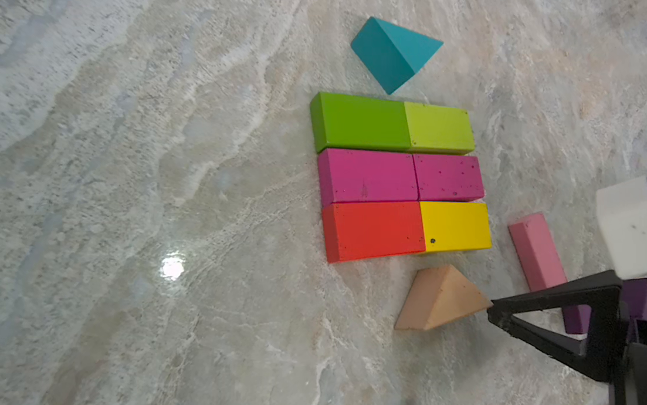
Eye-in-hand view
[request] What is the Euclidean distance between the tan wedge at pixel [439, 302] and the teal wedge at pixel [393, 52]? Report lengths in cm.
[reply] 14.4
[request] I want to know how far the teal wedge at pixel [393, 52] is from the camera. Report lengths in cm.
[reply] 24.2
[request] Point [170, 201] to point [629, 97], how far? Report lengths in cm.
[reply] 51.8
[request] what is distance of point [149, 296] to the camera
Report lengths in cm.
[reply] 18.1
[request] What depth does the camera see point [170, 287] at? Report lengths in cm.
[reply] 18.5
